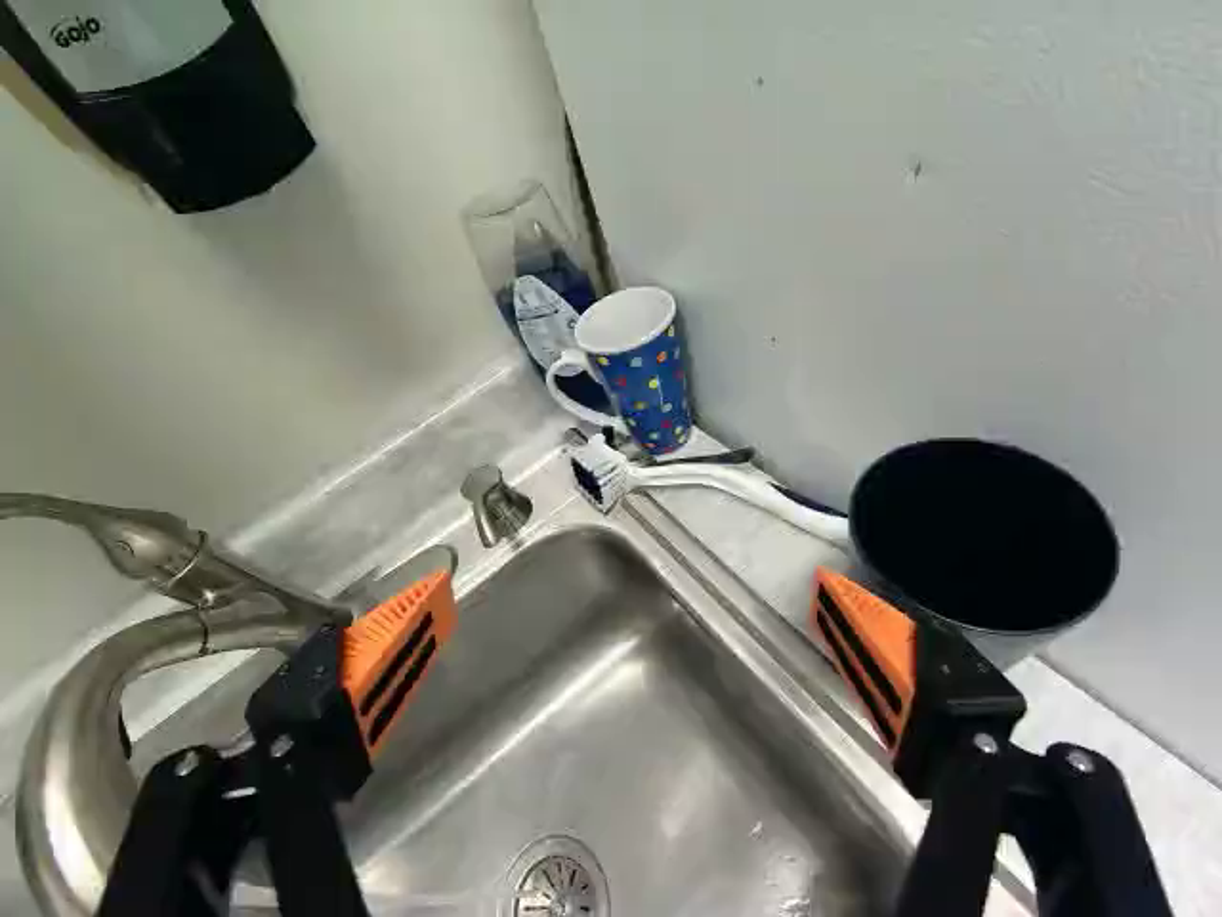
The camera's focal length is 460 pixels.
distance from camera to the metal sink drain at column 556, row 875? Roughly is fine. I'd say 46 cm.
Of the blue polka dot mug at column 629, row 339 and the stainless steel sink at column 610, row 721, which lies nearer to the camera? That's the blue polka dot mug.
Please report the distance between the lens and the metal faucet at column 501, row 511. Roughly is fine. Close to 45 cm.
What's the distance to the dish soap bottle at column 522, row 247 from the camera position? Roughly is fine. That's 38 cm.
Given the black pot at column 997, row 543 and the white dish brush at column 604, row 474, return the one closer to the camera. I'd say the black pot.
